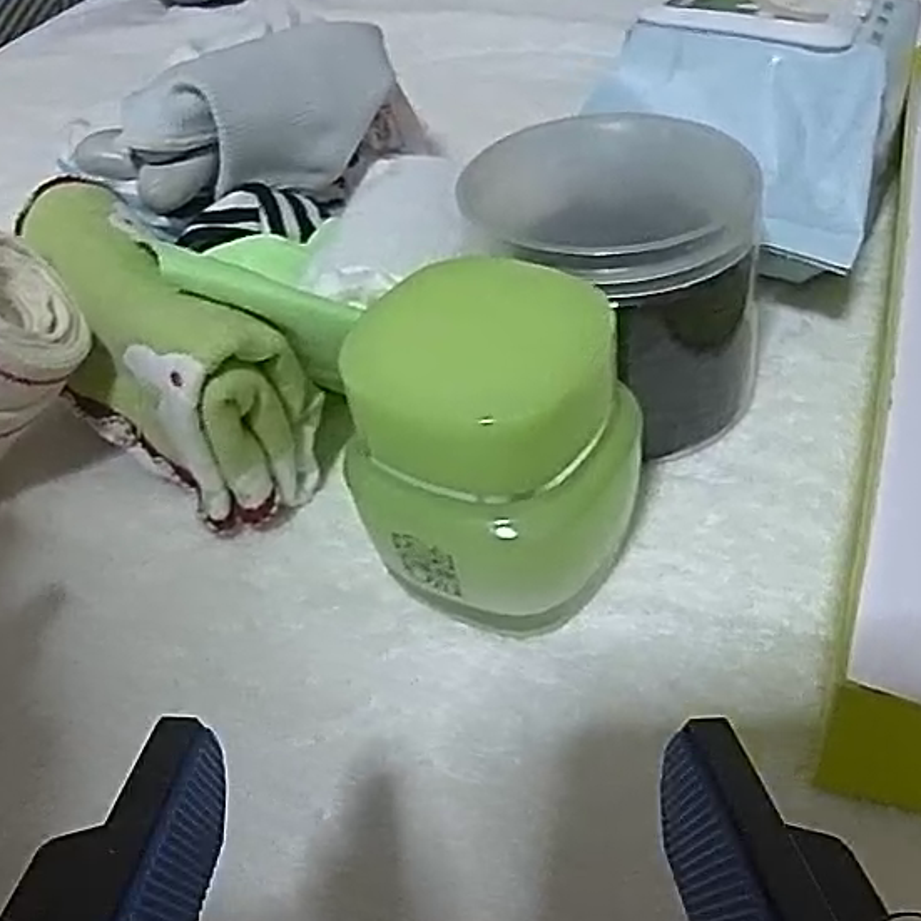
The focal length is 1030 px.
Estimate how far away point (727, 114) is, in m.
0.25
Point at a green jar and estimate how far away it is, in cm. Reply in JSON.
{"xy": [500, 430], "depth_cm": 17.2}
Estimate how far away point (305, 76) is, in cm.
28.5
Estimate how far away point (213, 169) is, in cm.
28.7
